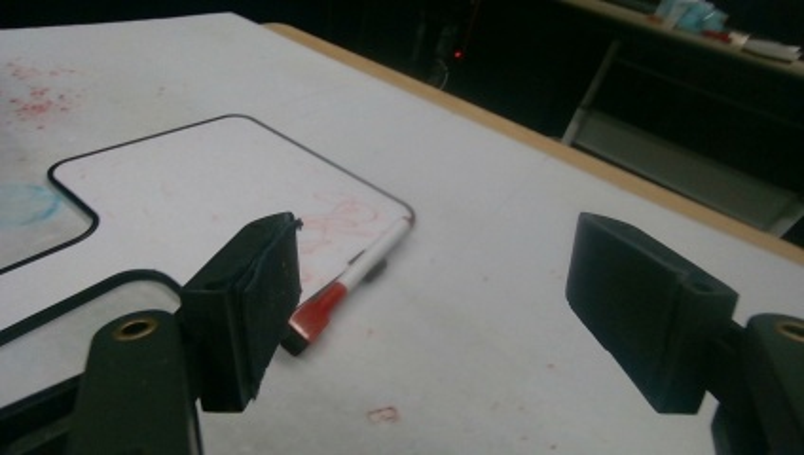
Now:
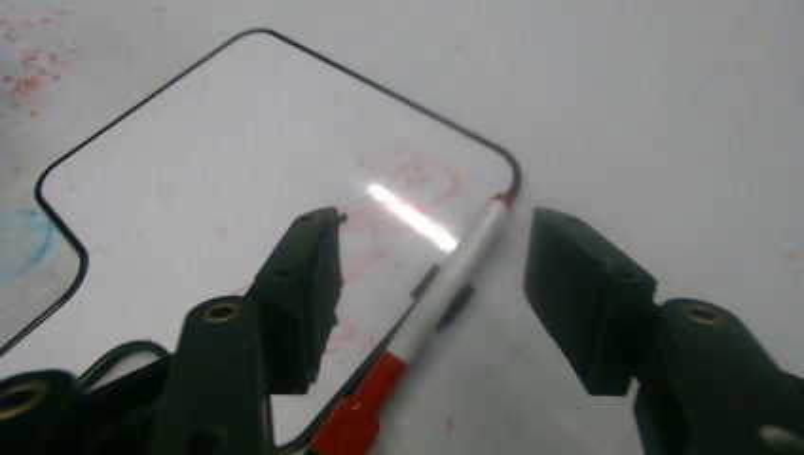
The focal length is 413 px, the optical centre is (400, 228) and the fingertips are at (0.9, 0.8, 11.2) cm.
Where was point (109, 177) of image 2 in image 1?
[118, 174]
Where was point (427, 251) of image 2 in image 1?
[358, 243]
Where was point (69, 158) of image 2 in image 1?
[79, 159]
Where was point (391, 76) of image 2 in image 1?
[337, 157]
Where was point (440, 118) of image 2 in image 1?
[368, 183]
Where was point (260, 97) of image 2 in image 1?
[244, 152]
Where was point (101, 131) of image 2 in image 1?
[108, 148]
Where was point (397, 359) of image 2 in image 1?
[343, 286]
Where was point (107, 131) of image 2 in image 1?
[114, 149]
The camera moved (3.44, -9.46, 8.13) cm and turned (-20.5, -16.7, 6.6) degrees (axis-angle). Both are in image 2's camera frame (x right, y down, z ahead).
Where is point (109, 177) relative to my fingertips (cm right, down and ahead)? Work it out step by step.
In image 1: (118, 174)
Lens distortion: small
With the camera's turn undone = (118, 174) rotated by (20.5, 16.7, -6.6) degrees = (240, 56)
Disparity in x = 240 - 109 = 131 px
Pixels from centre = 240 - 400 = -160 px
Depth = (focal length * move right - pixels from centre * move ahead) / disparity = (413 * 3.44 - (-160) * 8.13) / 131 = (1420.72 - (-1300.8)) / 131 = 2721.52 / 131 = 20.8 cm
Right of the camera = (x - centre x) * depth / focal length = (109 - 400) * 20.8 / 413 = -14.7 cm
Down from the camera = (y - centre y) * depth / focal length = (177 - 228) * 20.8 / 413 = -2.6 cm
From the fingertips = (right, down, depth) - fingertips = (-14.7, -2.6, 20.8) - (0.9, 0.8, 11.2) = (-15.6, -3.4, 9.6) cm
Would the fingertips close on that exact spot? no
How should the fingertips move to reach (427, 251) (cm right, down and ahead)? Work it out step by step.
In image 1: (358, 243)
Lens distortion: small
With the camera's turn undone = (358, 243) rotated by (20.5, 16.7, -6.6) degrees = (475, 87)
Disparity in y = 87 - 251 = -164 px
Pixels from centre = 87 - 228 = -141 px
Depth = (focal length * move down - pixels from centre * move ahead) / disparity = (413 * (-9.46) - (-141) * 8.13) / (-164) = (-3906.98 - (-1146.33)) / (-164) = -2760.65 / (-164) = 16.8 cm
Right of the camera = (x - centre x) * depth / focal length = (427 - 400) * 16.8 / 413 = 1.1 cm
Down from the camera = (y - centre y) * depth / focal length = (251 - 228) * 16.8 / 413 = 0.9 cm
From the fingertips = (right, down, depth) - fingertips = (1.1, 0.9, 16.8) - (0.9, 0.8, 11.2) = (0.2, 0.1, 5.6) cm
Would the fingertips close on that exact spot? no
